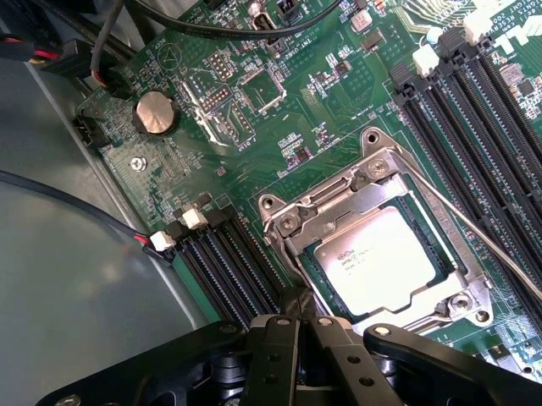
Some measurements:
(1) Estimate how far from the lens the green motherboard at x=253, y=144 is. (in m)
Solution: The green motherboard at x=253, y=144 sits about 0.158 m away.
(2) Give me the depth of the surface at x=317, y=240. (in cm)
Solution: Depth: 15.1 cm.
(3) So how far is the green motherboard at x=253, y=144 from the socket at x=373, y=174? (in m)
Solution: It comes to 0.057 m.
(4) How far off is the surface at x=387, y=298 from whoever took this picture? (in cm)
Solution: The surface at x=387, y=298 sits about 14.9 cm away.
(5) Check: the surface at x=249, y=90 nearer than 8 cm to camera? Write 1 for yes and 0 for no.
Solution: 0
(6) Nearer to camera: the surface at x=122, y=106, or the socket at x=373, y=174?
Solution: The nearer one is the socket at x=373, y=174.
